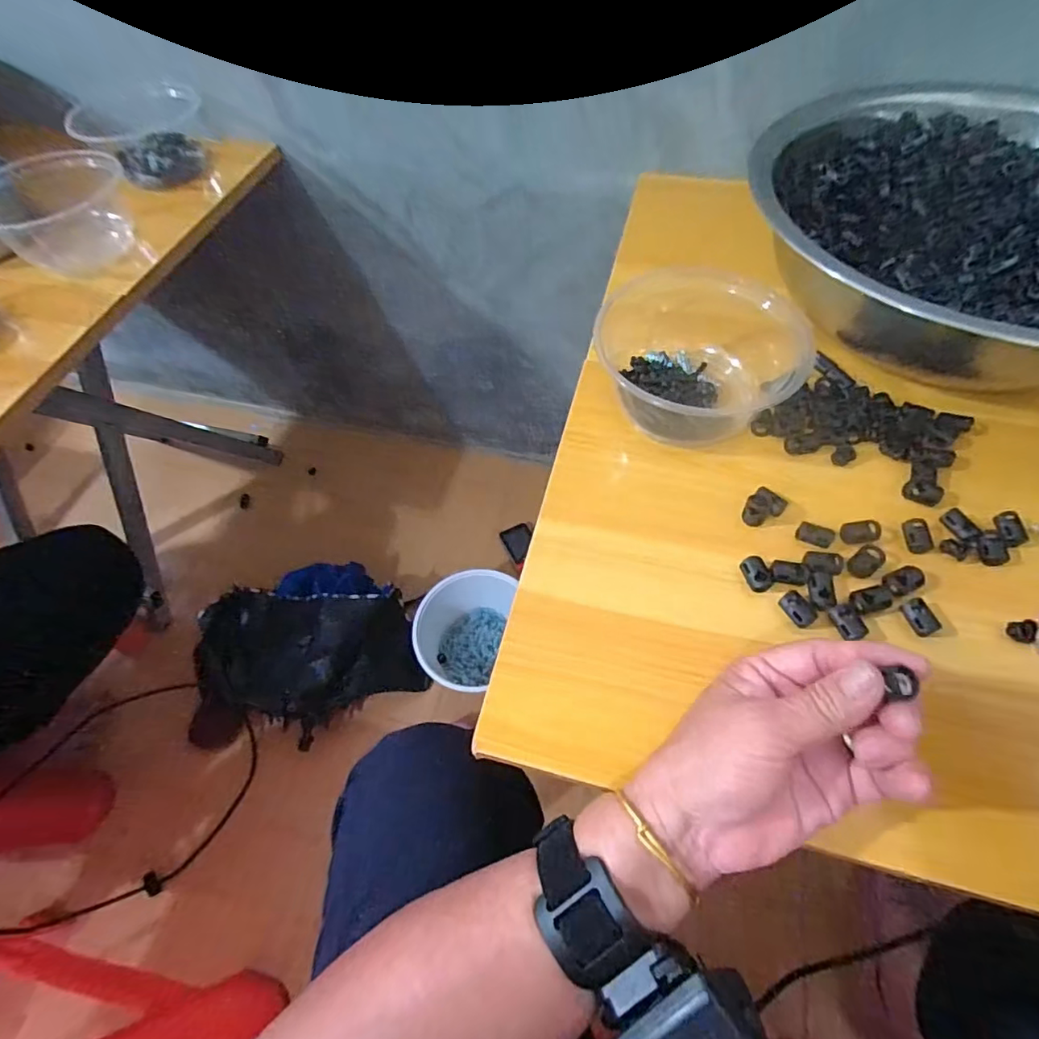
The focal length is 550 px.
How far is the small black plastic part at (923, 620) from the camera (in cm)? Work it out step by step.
Opposite edges: (907, 600), (933, 635)
True size ≈ 2.4 cm
Size in pixels = √((933 − 907)² + (635 − 600)²) = 44 px
Depth = focal length × true size ÷ size in pixels = 550 × 2.4 ÷ 44 = 30.0 cm
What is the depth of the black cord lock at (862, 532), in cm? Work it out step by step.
Opposite edges: (838, 534), (881, 529)
True size ≈ 2.6 cm
Size in pixels = √((881 − 838)² + (534 − 529)²) = 43 px
Depth = focal length × true size ÷ size in pixels = 550 × 2.6 ÷ 43 = 33.3 cm
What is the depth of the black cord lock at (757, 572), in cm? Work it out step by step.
Opposite edges: (748, 556), (766, 591)
True size ≈ 2.3 cm
Size in pixels = √((766 − 748)² + (591 − 556)²) = 39 px
Depth = focal length × true size ÷ size in pixels = 550 × 2.3 ÷ 39 = 32.4 cm
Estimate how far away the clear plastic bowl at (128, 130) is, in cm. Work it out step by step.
Opposite edges: (65, 130), (198, 130)
True size ≈ 15.2 cm
Size in pixels = 198 − 65 = 133 px
Depth = focal length × true size ÷ size in pixels = 550 × 15.2 ÷ 133 = 62.9 cm
